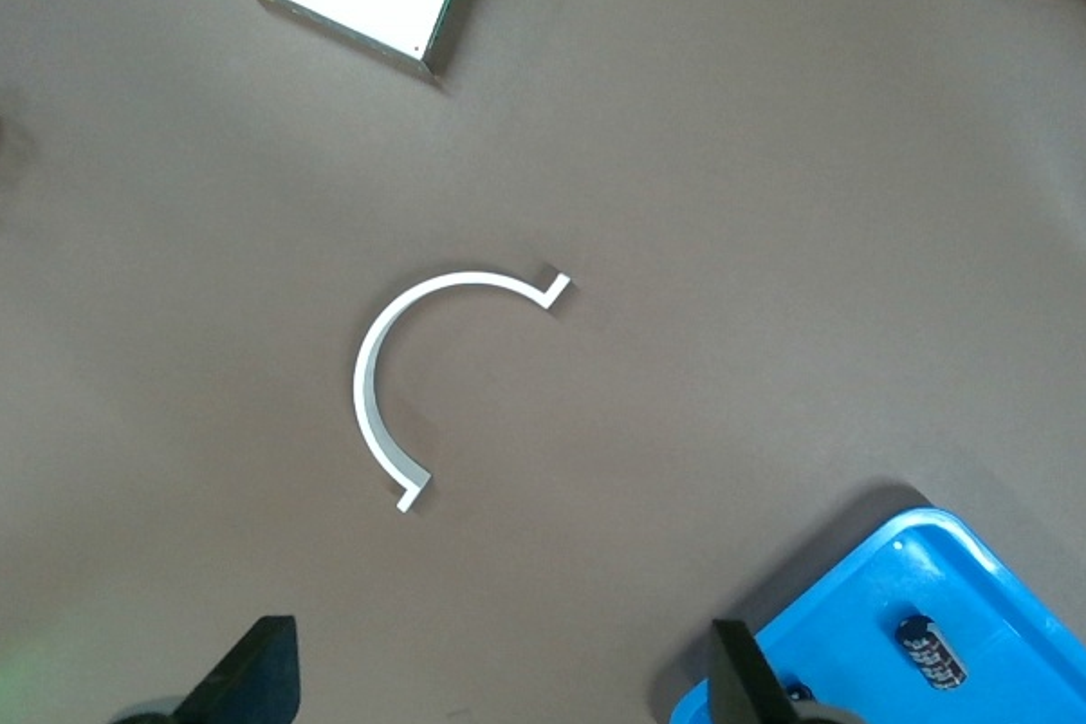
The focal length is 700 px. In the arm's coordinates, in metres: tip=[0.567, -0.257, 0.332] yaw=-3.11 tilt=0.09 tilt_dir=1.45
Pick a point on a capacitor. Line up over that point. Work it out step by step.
Capacitor: at (920, 636)
Where the gripper would land: (538, 396)
Gap right in the picture ~ 0.272 m
Gap up in the picture ~ -0.176 m
Picture right, in the arm's axes = (cos(yaw), sin(yaw)) = (cos(-3.11), sin(-3.11)) = (-1.000, -0.032)
Picture up, in the arm's axes = (-sin(yaw), cos(yaw)) = (0.032, -1.000)
Move = gap right * picture right + gap up * picture up = 0.272 * (-1.000, -0.032) + (-0.176) * (0.032, -1.000) = (-0.278, 0.167) m
New position = tip + move = (0.567, -0.257) + (-0.278, 0.167) = (0.289, -0.090) m
Distance to move = sqrt((-0.278)**2 + 0.167**2) = 0.324 m
Already lined up (within 0.02 m)? 0.324 >= 0.02, so no
